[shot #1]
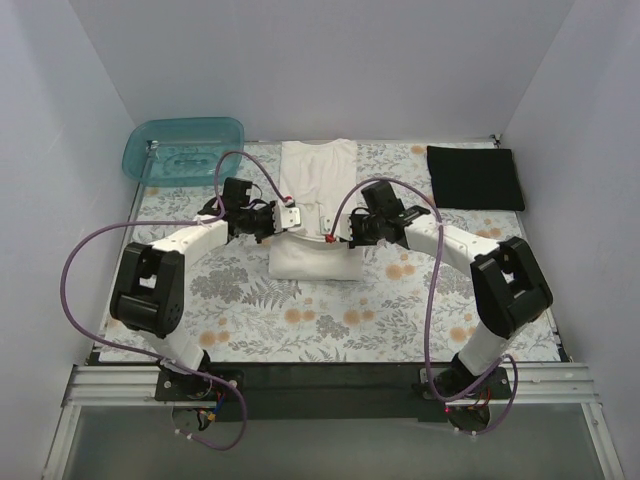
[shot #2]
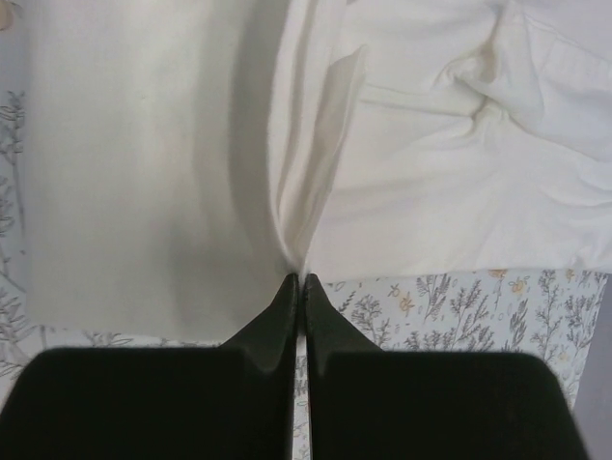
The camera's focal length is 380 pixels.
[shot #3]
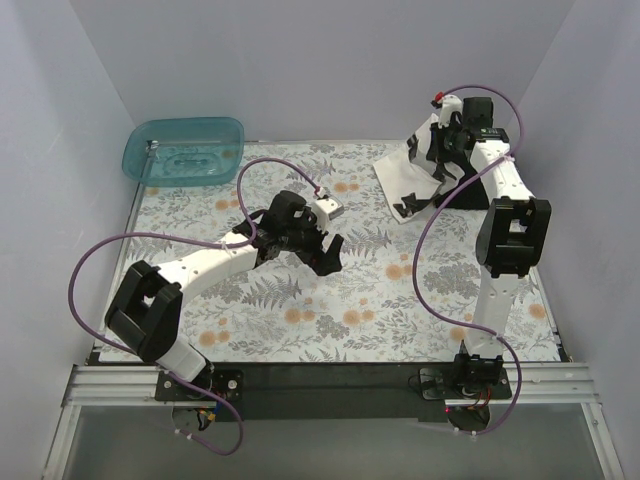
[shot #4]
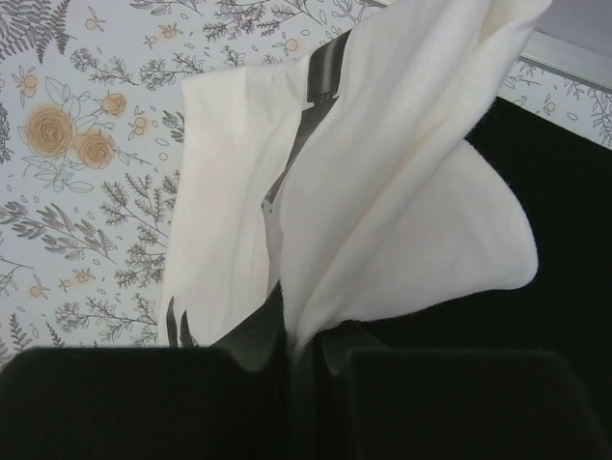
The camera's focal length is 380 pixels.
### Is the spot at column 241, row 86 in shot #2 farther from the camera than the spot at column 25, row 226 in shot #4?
No.

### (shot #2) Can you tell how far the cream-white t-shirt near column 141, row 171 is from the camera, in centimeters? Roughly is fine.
18 cm.

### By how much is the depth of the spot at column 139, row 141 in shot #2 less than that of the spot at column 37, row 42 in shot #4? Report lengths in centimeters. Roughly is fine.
13 cm.

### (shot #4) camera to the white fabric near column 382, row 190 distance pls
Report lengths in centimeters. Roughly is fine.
11 cm.

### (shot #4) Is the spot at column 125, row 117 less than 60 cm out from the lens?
Yes.

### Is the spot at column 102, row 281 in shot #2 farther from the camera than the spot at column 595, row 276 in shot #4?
No.

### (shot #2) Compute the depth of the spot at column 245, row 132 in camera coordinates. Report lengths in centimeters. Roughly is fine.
19 cm.

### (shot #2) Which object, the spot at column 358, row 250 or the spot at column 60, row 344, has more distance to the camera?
The spot at column 358, row 250.

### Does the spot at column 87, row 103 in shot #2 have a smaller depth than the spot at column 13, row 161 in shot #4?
Yes.

